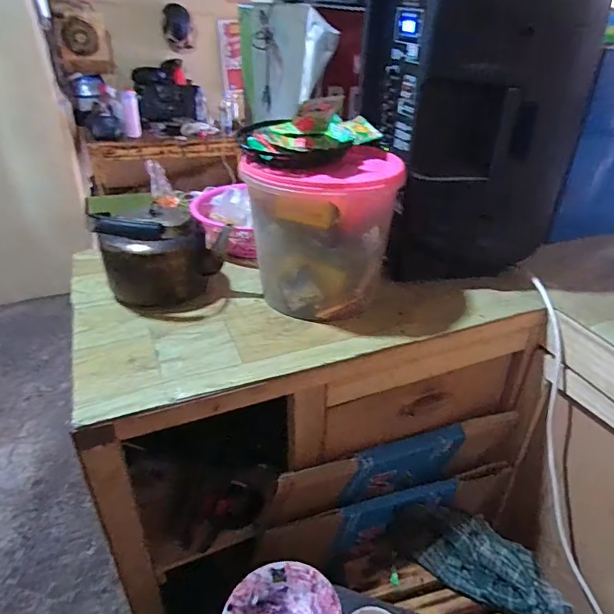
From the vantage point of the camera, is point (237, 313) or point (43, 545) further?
point (43, 545)

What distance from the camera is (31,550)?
5.394 feet

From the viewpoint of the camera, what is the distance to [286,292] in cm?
78.1

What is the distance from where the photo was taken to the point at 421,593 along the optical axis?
2.713 ft

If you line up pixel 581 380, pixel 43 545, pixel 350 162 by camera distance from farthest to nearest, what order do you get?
pixel 43 545 > pixel 350 162 > pixel 581 380

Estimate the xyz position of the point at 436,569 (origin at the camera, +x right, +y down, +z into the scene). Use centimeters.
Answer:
(23.5, 47.3, 83.0)

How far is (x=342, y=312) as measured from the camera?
2.617 ft

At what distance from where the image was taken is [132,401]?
63.5 centimetres

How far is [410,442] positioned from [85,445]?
1.762 ft

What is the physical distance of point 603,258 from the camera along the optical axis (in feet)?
3.33

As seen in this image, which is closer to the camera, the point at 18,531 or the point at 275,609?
the point at 275,609

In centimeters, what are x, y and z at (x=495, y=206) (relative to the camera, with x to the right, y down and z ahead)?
(33.6, -17.9, 81.6)

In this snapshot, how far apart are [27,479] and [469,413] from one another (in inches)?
68.67

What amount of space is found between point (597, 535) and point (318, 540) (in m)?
0.53

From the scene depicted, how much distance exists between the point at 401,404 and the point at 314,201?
38.0 cm

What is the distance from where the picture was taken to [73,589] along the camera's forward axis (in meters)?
1.52

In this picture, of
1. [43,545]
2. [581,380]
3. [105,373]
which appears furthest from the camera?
[43,545]

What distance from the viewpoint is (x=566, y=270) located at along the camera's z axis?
0.99m

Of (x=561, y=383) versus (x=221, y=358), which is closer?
(x=221, y=358)

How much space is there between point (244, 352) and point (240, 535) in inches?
13.61

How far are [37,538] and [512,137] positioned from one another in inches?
74.10

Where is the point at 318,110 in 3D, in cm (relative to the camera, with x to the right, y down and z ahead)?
(2.0, -30.0, 72.4)

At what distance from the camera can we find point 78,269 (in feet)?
3.27
